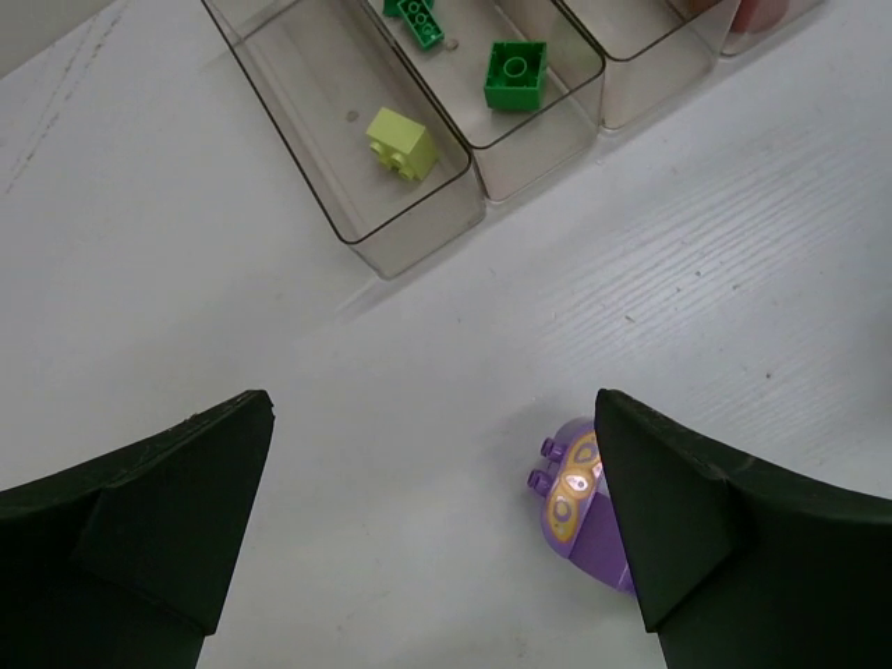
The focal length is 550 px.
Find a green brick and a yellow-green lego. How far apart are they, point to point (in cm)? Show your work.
Green brick: pixel (516, 77), depth ≈ 30.9 cm
Yellow-green lego: pixel (404, 147), depth ≈ 30.5 cm
Gap in the image plane ≈ 7.5 cm
Depth gap = 30.9 − 30.5 = 0.4 cm
Total distance = √(gap in the image plane² + depth gap²) = √(7.5² + 0.4²) = 7.5 cm
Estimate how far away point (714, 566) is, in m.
0.084
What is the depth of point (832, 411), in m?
0.262
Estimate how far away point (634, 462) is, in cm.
11.9
